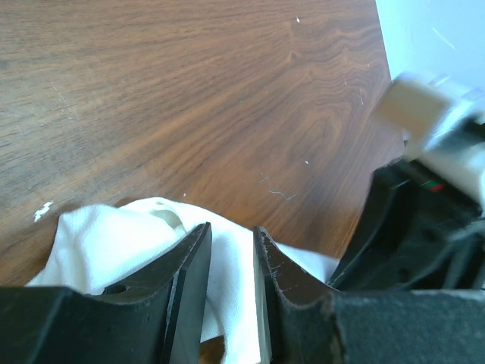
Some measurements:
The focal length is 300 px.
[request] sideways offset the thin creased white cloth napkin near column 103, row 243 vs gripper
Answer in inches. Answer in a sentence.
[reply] For the fingers to line up with the thin creased white cloth napkin near column 103, row 243, the hand should shift 1.8 in to the left.
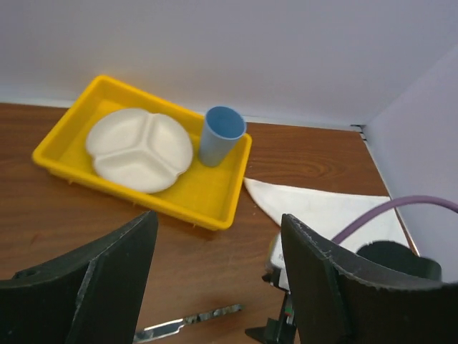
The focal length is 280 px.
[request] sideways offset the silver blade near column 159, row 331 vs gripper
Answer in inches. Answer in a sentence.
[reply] For the fingers to line up with the silver blade near column 159, row 331, the hand should shift 4.5 in to the left.
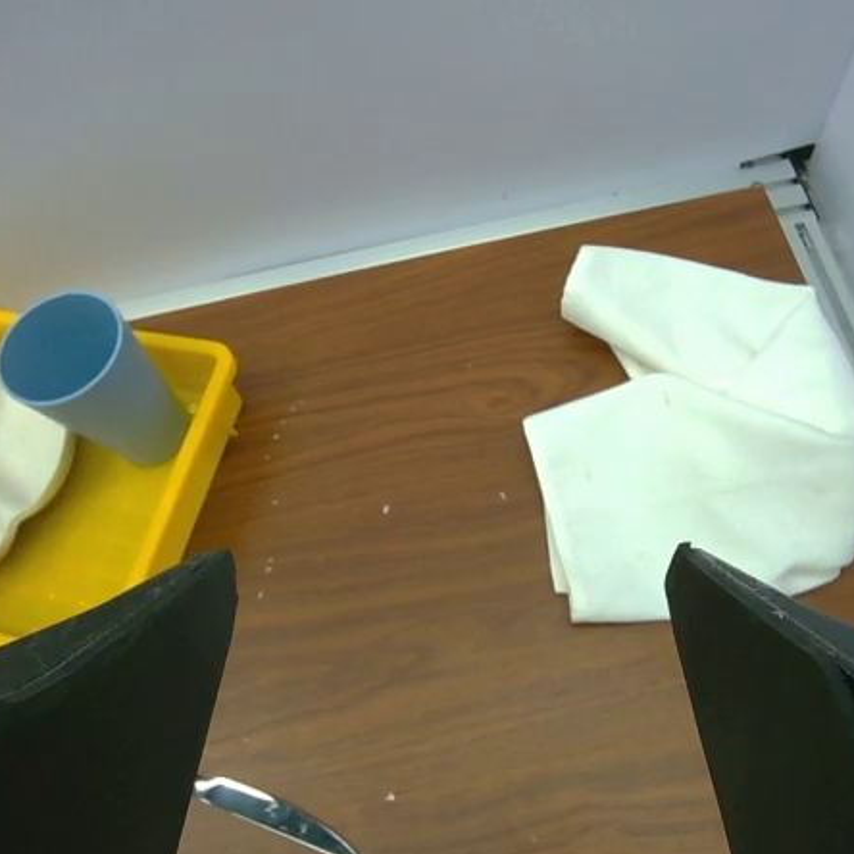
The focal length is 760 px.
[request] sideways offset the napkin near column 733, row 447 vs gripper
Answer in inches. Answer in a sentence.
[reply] For the fingers to line up with the napkin near column 733, row 447, the hand should shift 7.2 in to the right.
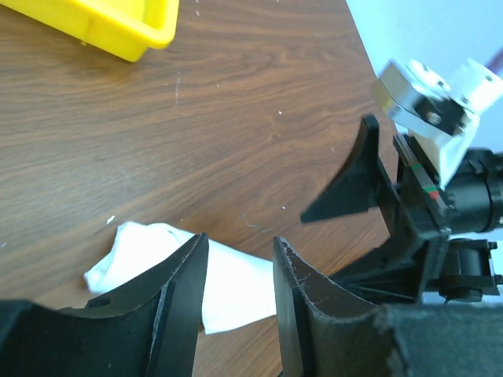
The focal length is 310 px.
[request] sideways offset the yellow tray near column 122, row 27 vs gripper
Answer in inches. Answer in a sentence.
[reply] For the fingers to line up with the yellow tray near column 122, row 27, the hand should shift 3.9 in to the left.
